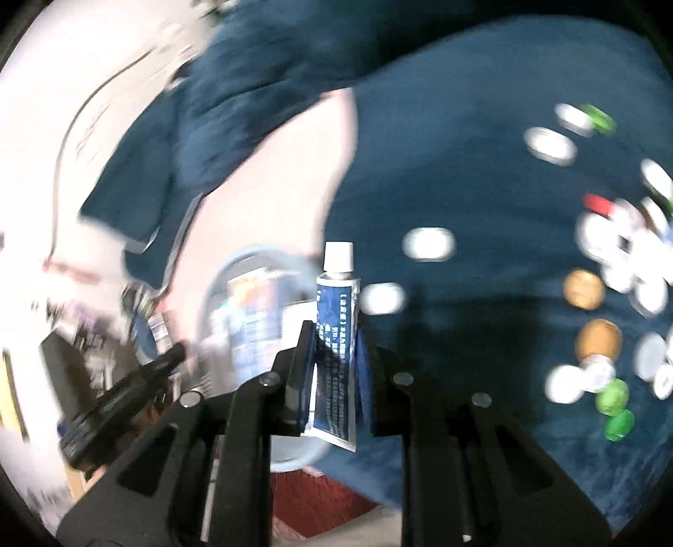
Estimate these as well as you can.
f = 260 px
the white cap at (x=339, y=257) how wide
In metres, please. 0.012 metres
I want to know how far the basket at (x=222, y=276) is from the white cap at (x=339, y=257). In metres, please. 0.255 metres
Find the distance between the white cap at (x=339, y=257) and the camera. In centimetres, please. 10.8 centimetres
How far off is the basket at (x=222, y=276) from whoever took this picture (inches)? 12.4 inches
